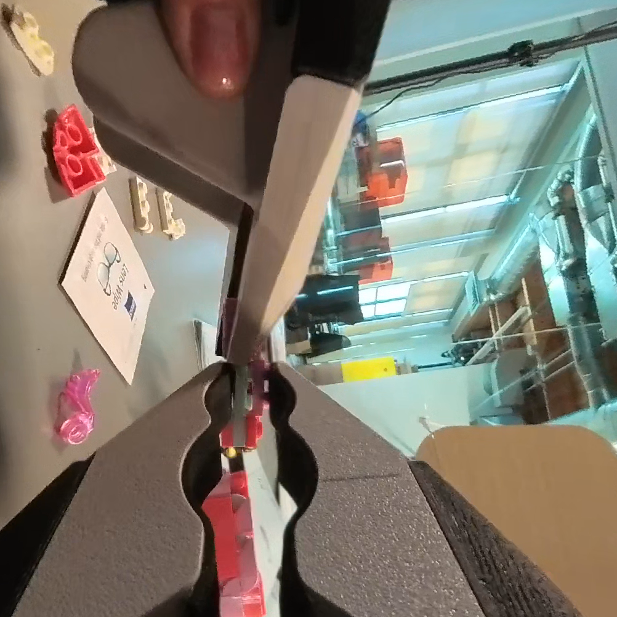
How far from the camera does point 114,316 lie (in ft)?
0.59

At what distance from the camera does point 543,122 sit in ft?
16.67

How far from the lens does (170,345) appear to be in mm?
240

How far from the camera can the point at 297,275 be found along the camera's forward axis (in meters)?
0.13

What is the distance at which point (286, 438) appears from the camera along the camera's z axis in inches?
3.95

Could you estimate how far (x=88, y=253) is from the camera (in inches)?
6.69

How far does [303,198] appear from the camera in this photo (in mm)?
115

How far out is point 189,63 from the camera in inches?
4.45

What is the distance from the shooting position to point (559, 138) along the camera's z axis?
195.92 inches
